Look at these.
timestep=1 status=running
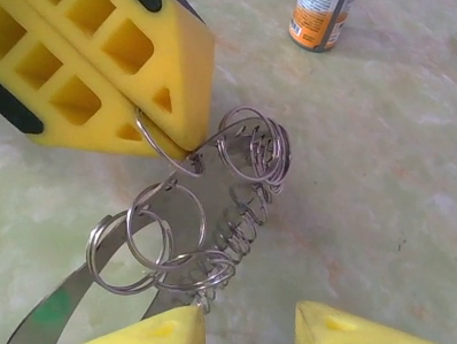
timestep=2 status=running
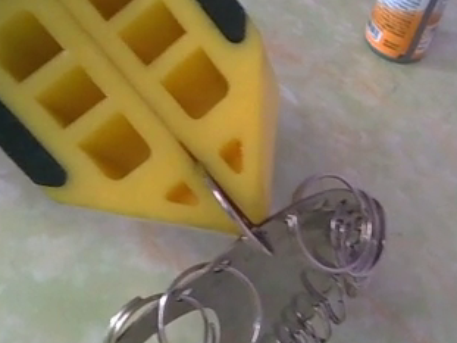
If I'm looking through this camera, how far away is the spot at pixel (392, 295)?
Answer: about 31 cm
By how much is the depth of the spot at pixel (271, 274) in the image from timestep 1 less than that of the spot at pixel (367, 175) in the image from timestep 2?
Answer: 6 cm
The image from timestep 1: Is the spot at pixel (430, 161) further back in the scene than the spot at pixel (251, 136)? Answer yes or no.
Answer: yes
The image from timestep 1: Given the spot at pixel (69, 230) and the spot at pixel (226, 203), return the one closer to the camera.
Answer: the spot at pixel (226, 203)
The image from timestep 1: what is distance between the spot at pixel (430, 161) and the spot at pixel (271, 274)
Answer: about 19 cm
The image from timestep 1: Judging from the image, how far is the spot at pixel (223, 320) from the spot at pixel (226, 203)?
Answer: about 17 cm
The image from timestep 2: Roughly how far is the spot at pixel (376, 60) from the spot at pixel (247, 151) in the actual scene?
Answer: about 37 cm
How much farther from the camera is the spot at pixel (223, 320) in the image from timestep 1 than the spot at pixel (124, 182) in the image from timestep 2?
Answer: 17 cm
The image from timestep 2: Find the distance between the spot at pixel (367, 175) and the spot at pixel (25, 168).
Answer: about 29 cm
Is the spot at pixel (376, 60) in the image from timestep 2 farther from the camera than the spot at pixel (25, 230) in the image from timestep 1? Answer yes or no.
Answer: yes
